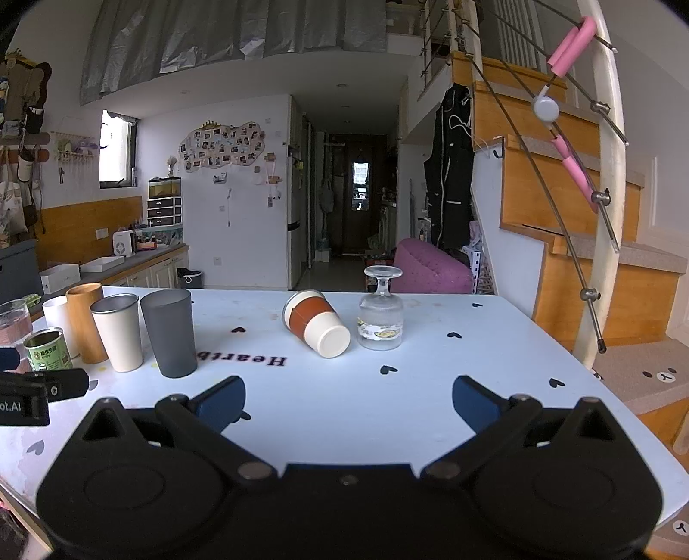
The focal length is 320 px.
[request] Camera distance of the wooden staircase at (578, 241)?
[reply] 0.523 m
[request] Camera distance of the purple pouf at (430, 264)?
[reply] 1.069 m
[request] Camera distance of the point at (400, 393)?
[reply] 0.389 m
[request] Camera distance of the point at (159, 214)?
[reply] 2.693 m
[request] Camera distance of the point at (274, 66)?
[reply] 1.793 m
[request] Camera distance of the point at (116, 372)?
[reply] 0.383 m
